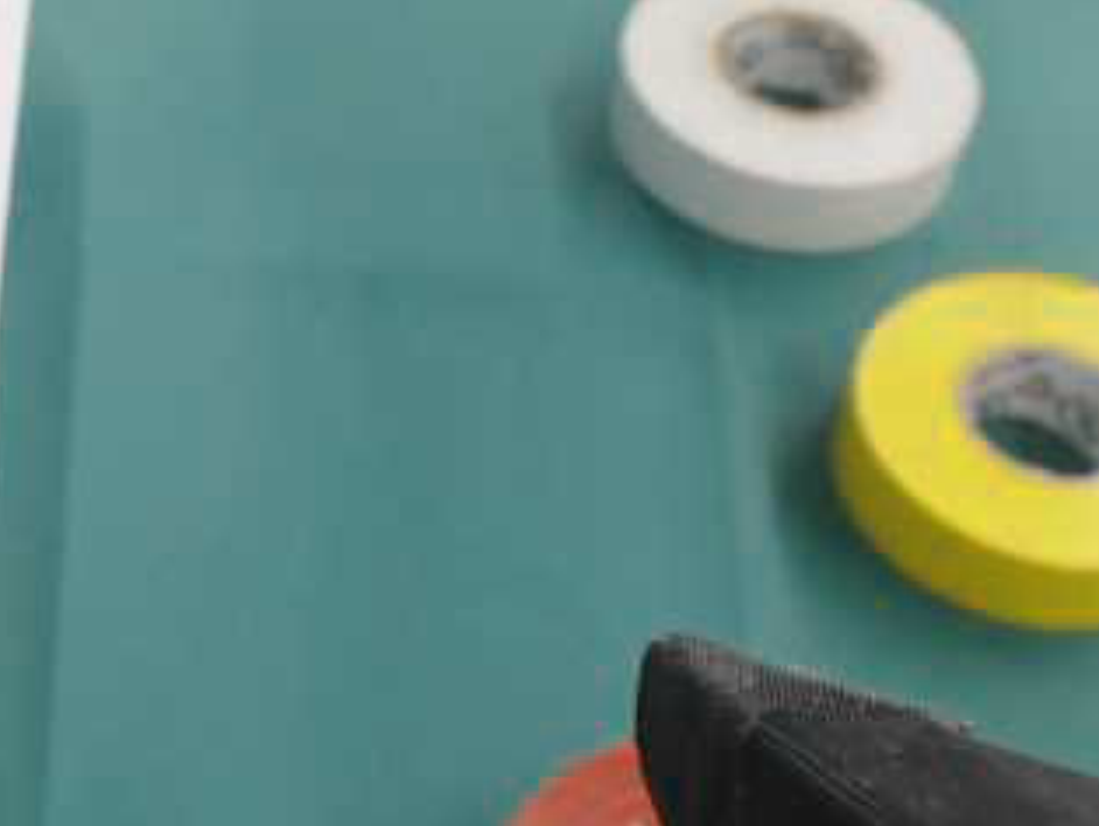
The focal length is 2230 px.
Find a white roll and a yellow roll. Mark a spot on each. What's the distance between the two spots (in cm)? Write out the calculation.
White roll: at (799, 99), depth ≈ 49.5 cm
Yellow roll: at (1041, 449), depth ≈ 43.3 cm
Gap across the image ≈ 8.7 cm
Depth gap = 49.5 − 43.3 = 6.2 cm
Distance = √(gap across the image² + depth gap²) = √(8.7² + 6.2²) = 10.7 cm
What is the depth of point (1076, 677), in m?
0.401
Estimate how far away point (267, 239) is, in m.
0.458
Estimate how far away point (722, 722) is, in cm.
14.6
